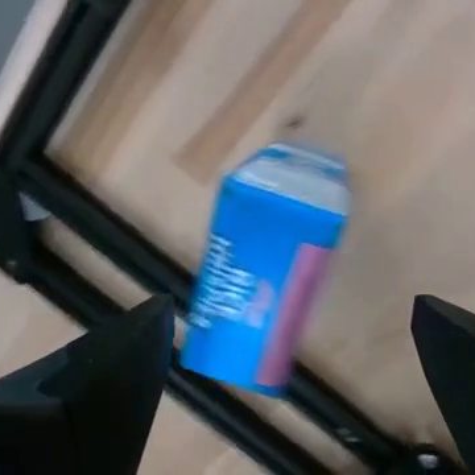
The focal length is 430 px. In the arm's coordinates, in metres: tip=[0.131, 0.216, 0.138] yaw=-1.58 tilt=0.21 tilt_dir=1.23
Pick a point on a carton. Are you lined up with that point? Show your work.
Carton: pixel (264, 269)
Going straight down, the gripper lands at: (309, 278)
Gap right in the picture ≈ -0.014 m
Gap up in the picture ≈ 0.003 m
Picture right, in the arm's axes = (cos(yaw), sin(yaw)) = (cos(-1.58), sin(-1.58)) = (-0.009, -1.000)
Picture up, in the arm's axes = (-sin(yaw), cos(yaw)) = (1.000, -0.009)
Move = gap right × picture right + gap up × picture up = -0.014 × (-0.009, -1.000) + 0.003 × (1.000, -0.009) = (0.003, 0.014) m
Goal = tip + move = (0.131, 0.216) + (0.003, 0.014) = (0.134, 0.230) m
Distance to move = √(0.003² + 0.014²) = 0.014 m
Lined up (within 0.02 m)? 0.014 < 0.02, so yes
